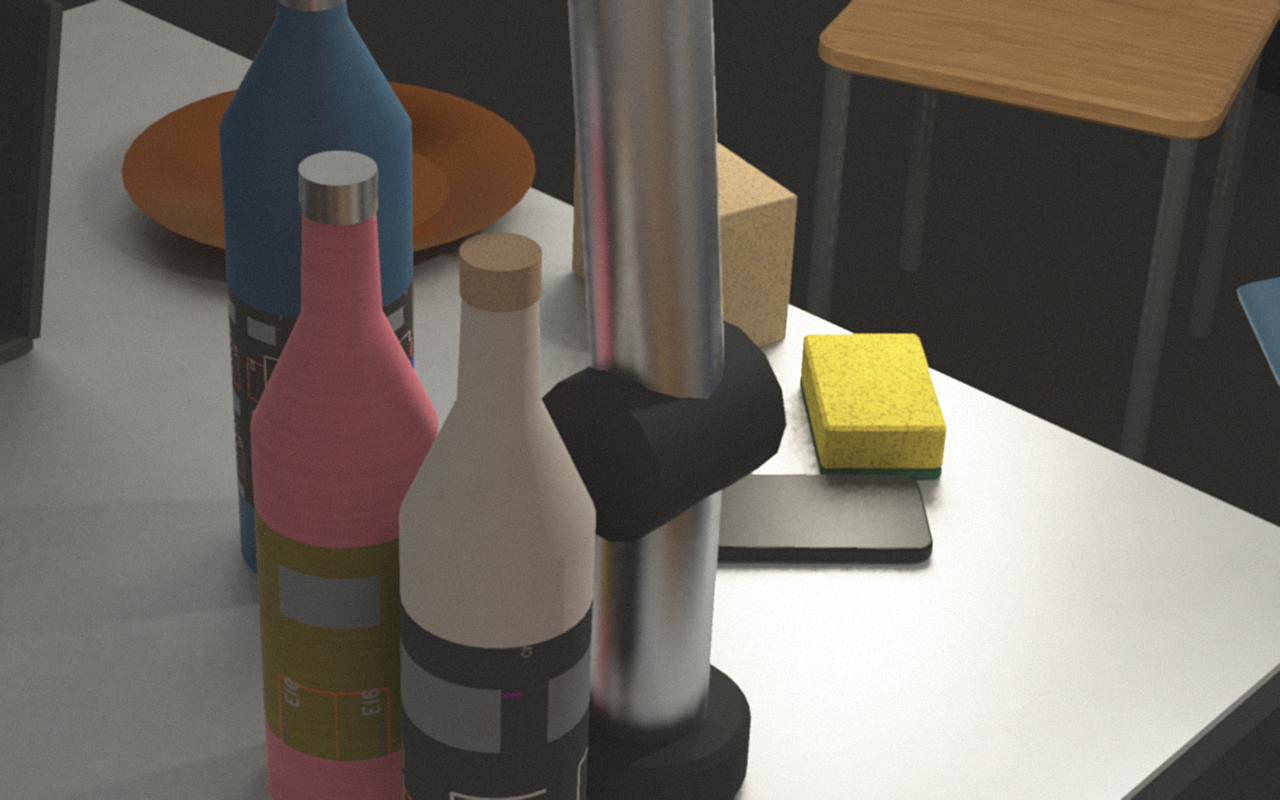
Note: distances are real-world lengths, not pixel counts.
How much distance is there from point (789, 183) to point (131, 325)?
206.9 cm

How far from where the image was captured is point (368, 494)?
1001 mm

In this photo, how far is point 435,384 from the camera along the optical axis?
141.3 cm

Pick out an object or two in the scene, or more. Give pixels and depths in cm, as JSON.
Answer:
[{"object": "phone", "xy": [824, 518], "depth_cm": 129.8}, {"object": "bottle", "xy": [496, 564], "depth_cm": 94.0}]

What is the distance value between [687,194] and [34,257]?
0.556 metres

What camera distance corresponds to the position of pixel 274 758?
1090 millimetres

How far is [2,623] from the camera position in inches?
47.55

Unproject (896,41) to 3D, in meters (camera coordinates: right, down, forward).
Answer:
(0.277, -0.387, 2.717)

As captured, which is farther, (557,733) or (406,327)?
(406,327)

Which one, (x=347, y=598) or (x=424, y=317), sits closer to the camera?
(x=347, y=598)

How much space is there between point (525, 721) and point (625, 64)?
0.843ft

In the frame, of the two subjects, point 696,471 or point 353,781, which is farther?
point 353,781

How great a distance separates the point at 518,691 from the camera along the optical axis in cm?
97.1

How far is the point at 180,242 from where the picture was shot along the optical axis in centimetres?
154.5

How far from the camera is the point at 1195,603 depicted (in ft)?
4.135

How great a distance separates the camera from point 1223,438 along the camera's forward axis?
9.587 feet

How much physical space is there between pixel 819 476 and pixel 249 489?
0.304 m

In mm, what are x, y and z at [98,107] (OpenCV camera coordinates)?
(-367, -198, 1705)
